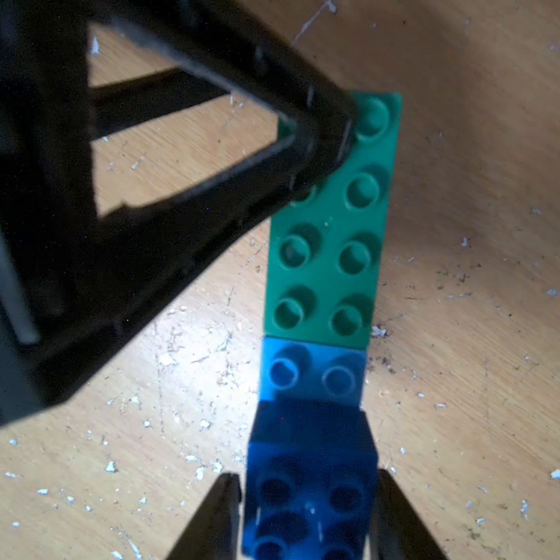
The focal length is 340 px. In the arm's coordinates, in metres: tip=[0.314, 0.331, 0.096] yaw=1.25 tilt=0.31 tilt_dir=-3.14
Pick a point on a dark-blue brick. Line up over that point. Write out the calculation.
Dark-blue brick: pixel (308, 500)
Where the gripper would land: (293, 491)
Error right in the picture ~ 0.005 m
Error up in the picture ~ 0.006 m, after correcting for the viewing angle (in raw pixels, the point is below the landing spot)
Picture right, in the arm's axes = (cos(yaw), sin(yaw)) = (cos(1.25), sin(1.25)) = (0.315, 0.949)
Picture up, in the arm's axes = (-sin(yaw), cos(yaw)) = (-0.949, 0.315)
Move = error right * picture right + error up * picture up = 0.005 * (0.315, 0.949) + 0.006 * (-0.949, 0.315) = (-0.004, 0.007) m
New position = tip + move = (0.314, 0.331) + (-0.004, 0.007) = (0.310, 0.338) m
Length of the move = sqrt((-0.004)**2 + 0.007**2) = 0.008 m
Already lined up (within 0.02 m)? 0.008 < 0.02, so yes
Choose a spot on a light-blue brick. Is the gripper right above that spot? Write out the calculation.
Light-blue brick: pixel (312, 371)
Where the gripper would land: (293, 491)
Error right in the picture ~ 0.005 m
Error up in the picture ~ 0.030 m
Picture right, in the arm's axes = (cos(yaw), sin(yaw)) = (cos(1.25), sin(1.25)) = (0.315, 0.949)
Picture up, in the arm's axes = (-sin(yaw), cos(yaw)) = (-0.949, 0.315)
Move = error right * picture right + error up * picture up = 0.005 * (0.315, 0.949) + 0.030 * (-0.949, 0.315) = (-0.027, 0.014) m
New position = tip + move = (0.314, 0.331) + (-0.027, 0.014) = (0.287, 0.345) m
Length of the move = sqrt((-0.027)**2 + 0.014**2) = 0.030 m
Lined up (within 0.02 m)? 0.030 >= 0.02, so no
